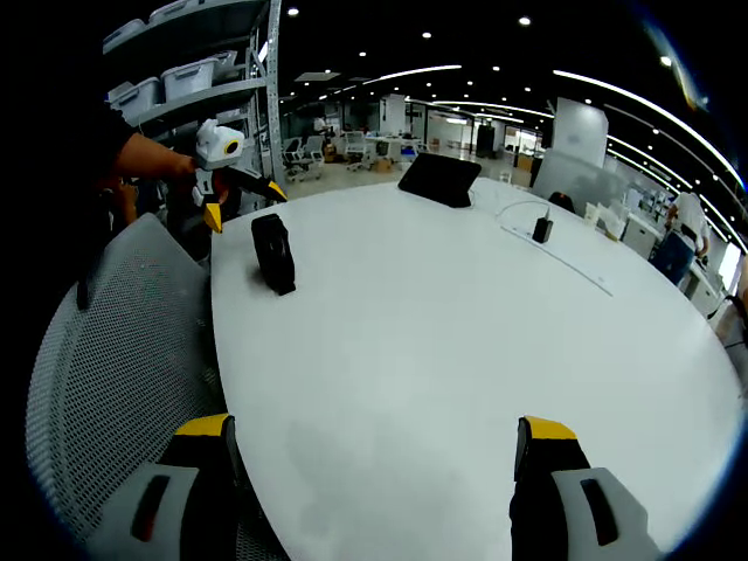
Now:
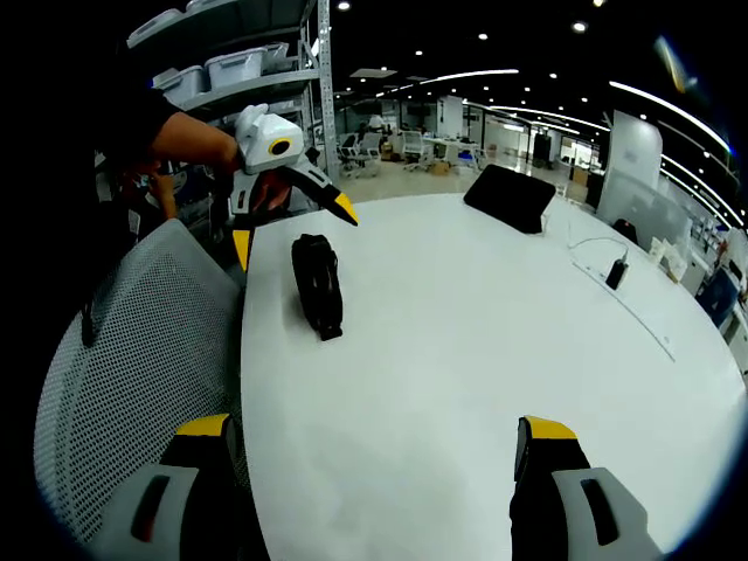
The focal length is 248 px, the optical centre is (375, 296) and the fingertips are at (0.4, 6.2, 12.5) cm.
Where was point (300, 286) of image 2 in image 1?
[259, 254]
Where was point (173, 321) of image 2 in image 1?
[151, 307]
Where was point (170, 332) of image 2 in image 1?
[148, 316]
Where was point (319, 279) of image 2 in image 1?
[275, 245]
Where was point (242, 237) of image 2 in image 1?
[215, 208]
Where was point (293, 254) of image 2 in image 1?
[252, 229]
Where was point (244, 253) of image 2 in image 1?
[217, 222]
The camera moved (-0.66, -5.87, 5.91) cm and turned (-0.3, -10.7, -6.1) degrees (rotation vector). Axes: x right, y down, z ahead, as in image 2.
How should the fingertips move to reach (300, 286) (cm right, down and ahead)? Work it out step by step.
Same point in image 1: (259, 254)
Lens distortion: too large to triangulate
Depth ≈ 25.0 cm
Right of the camera ≈ -7.8 cm
Down from the camera ≈ -1.0 cm
Offset = (right, down, depth) - fingertips = (-7.8, -1.0, 25.0) - (0.4, 6.2, 12.5) = (-8.2, -7.2, 12.5) cm
Is that point where the fingertips would close? no
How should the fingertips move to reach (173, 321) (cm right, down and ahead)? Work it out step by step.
Same point in image 1: (151, 307)
Lens distortion: too large to triangulate
Depth ≈ 19.8 cm
Right of the camera ≈ -21.5 cm
Down from the camera ≈ 2.7 cm
Offset = (right, down, depth) - fingertips = (-21.5, 2.7, 19.8) - (0.4, 6.2, 12.5) = (-21.9, -3.5, 7.3) cm
Is that point where the fingertips would close? no
